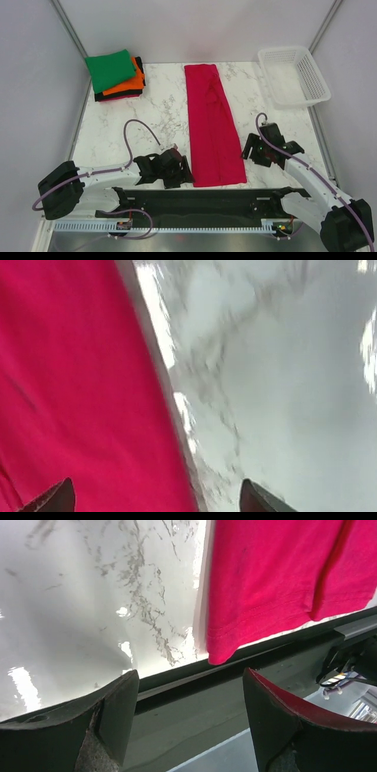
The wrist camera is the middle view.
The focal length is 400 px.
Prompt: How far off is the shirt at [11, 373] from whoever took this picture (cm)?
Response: approximately 20.6 centimeters

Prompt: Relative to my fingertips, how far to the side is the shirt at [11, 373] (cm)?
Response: left by 7.6 centimeters

